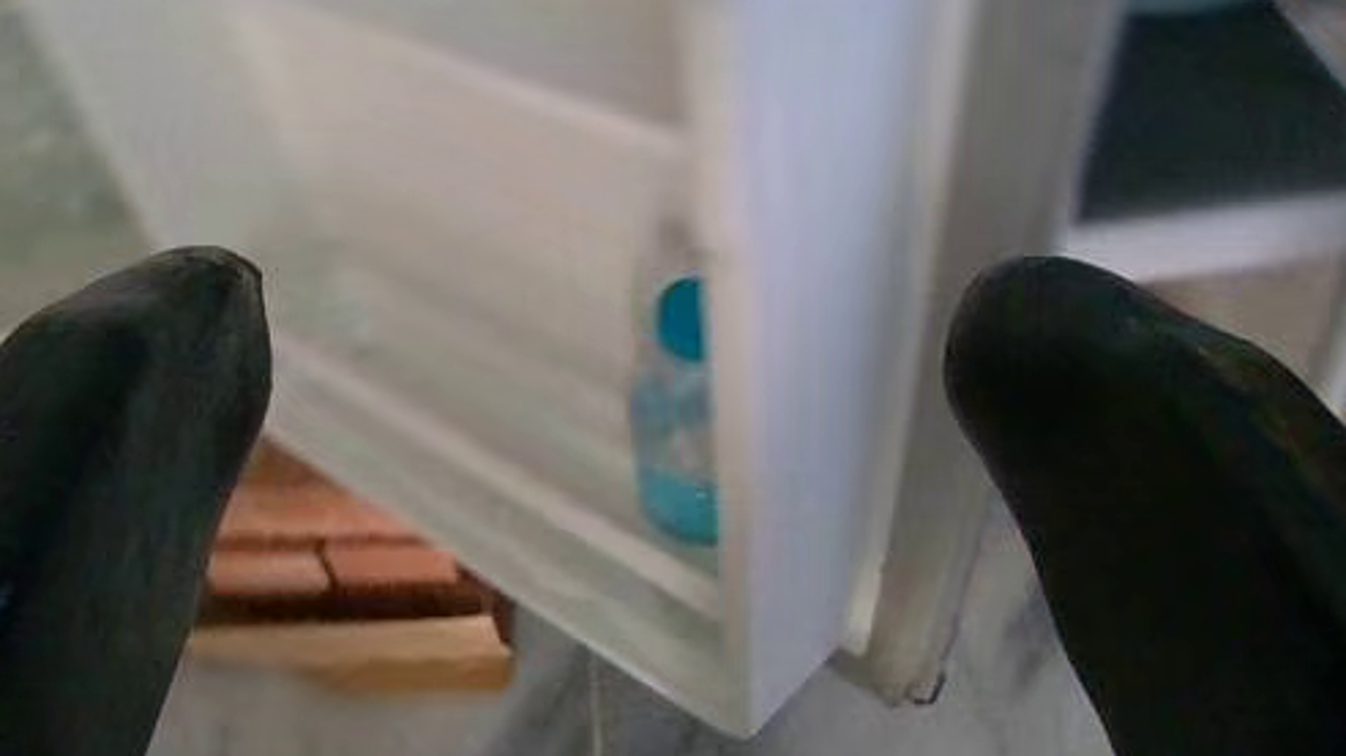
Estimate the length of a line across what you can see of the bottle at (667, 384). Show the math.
Physical size ≈ 12.3 cm
Edges: (657, 242), (679, 539)
Apparent size = √((679 − 657)² + (539 − 242)²) = 298 px
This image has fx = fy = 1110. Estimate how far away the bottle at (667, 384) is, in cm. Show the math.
Depth = focal length × physical size ÷ apparent size = 1110 × 12.3 ÷ 298 = 45.8 cm
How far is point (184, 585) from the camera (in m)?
0.085
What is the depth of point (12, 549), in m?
0.060
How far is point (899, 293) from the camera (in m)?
0.335
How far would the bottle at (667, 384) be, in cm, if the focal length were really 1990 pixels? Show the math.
Depth = focal length × physical size ÷ apparent size = 1990 × 12.3 ÷ 298 = 82.1 cm
